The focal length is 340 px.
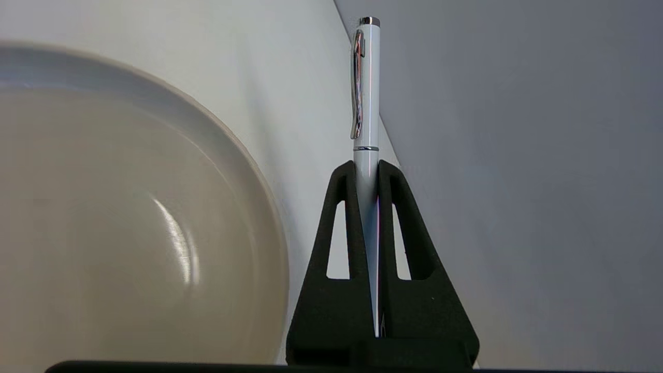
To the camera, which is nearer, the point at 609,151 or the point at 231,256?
the point at 609,151

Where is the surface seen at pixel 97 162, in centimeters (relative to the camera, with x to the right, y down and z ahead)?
(-12.4, -1.4, 17.5)

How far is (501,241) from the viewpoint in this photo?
7.92 inches

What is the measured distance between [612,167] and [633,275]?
0.049 metres

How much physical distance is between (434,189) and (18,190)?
0.238m

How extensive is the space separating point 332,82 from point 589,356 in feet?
0.785

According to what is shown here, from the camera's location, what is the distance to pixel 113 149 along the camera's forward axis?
0.180 m

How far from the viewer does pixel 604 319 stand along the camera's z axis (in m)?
0.161

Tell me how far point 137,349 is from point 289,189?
0.119m

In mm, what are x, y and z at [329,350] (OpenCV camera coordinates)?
(-1, 35, 72)

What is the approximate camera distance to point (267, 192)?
197 mm

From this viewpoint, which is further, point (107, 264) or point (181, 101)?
point (181, 101)

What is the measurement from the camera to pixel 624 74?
0.453 ft

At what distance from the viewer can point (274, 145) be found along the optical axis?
231mm

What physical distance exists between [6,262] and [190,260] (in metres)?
0.076

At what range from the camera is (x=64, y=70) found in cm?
17.5

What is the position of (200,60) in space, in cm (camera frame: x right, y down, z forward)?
(-9.2, -8.9, 23.1)

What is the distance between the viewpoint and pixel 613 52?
0.460 feet

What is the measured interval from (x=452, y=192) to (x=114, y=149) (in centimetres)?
20.6

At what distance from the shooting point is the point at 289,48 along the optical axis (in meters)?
0.267
